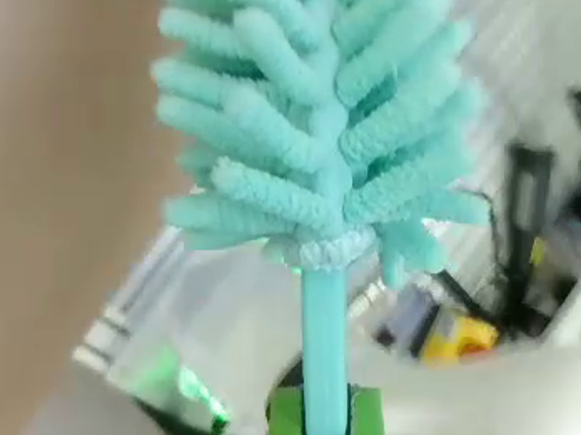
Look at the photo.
Farther one, the chenille duster located at (314, 49) or point (560, 112)? Reply in plain English. -> Point (560, 112), I'd say.
How far does the chenille duster located at (314, 49) sit from point (364, 304)? Reply in plain English. -> I get 56.0 cm.
Is point (286, 149) nearer to the camera than point (576, 214), or the other way round? Reply in plain English. -> Point (286, 149), by the look of it.
Point (558, 335) — depth? Reply in plain English. -> 73.1 cm from the camera.
does the camera sit more than 110 cm from point (364, 304) -> No.
Find which of point (94, 182) and point (389, 140) lies farther from the camera. Reply in plain English. -> Point (94, 182) is more distant.
